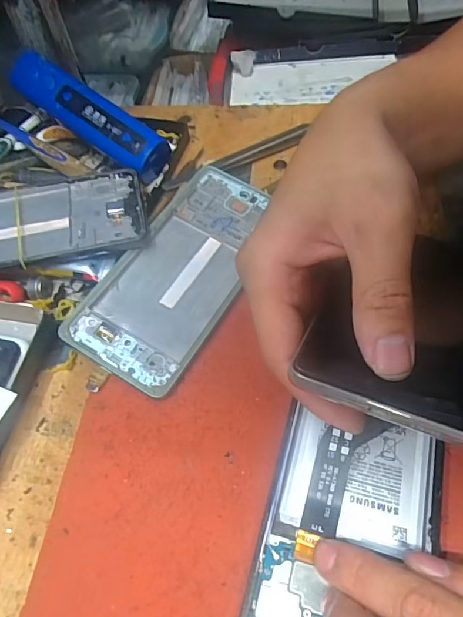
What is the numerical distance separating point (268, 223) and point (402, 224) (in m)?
0.06

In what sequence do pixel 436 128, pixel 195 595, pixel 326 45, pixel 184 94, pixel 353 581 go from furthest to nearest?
pixel 184 94 > pixel 326 45 > pixel 436 128 > pixel 195 595 > pixel 353 581

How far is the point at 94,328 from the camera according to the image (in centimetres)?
26.4

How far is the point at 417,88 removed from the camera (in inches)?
8.64

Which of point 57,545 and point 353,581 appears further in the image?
point 57,545

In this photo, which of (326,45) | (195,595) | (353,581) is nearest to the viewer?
(353,581)

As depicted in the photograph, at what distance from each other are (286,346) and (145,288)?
0.397 ft

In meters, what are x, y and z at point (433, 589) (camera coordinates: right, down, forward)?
(0.073, 0.101, 0.160)

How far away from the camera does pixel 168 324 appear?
27.0 centimetres

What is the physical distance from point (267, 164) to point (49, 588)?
30.6 cm

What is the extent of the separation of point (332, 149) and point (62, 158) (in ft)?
0.75

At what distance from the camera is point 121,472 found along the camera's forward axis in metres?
0.23

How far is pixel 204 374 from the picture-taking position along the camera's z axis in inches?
10.11

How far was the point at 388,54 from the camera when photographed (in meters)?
0.46

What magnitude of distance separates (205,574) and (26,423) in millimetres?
130

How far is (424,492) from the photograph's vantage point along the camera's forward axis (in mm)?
204

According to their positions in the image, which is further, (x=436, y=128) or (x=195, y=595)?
(x=436, y=128)

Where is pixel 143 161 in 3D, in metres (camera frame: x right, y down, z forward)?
(-0.064, -0.107, 0.324)

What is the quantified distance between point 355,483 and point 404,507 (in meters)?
0.02

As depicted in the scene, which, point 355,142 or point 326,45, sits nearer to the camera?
point 355,142

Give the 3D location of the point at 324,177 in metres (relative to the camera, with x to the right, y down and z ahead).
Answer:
(0.039, -0.055, 0.188)

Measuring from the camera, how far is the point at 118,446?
0.778ft

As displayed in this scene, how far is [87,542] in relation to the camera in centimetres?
21.3
